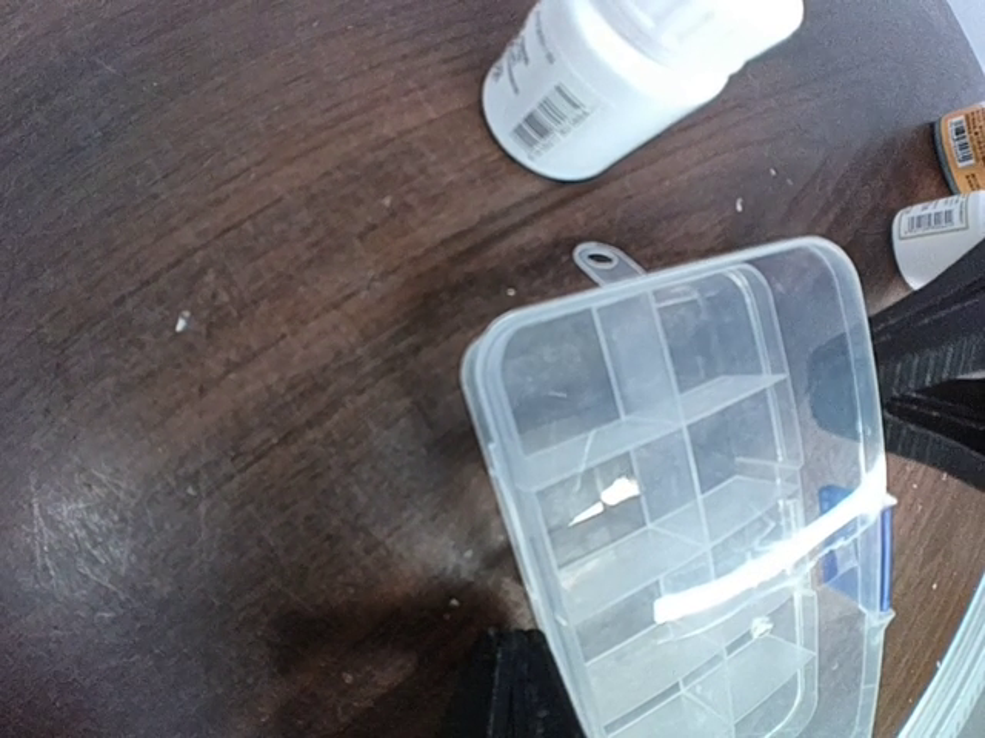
* **claw alignment to the white bottle at (596, 76):** right: 1.2 cm / up: 10.1 cm
* **the white bottle at (596, 76) camera depth:** 6.7 cm
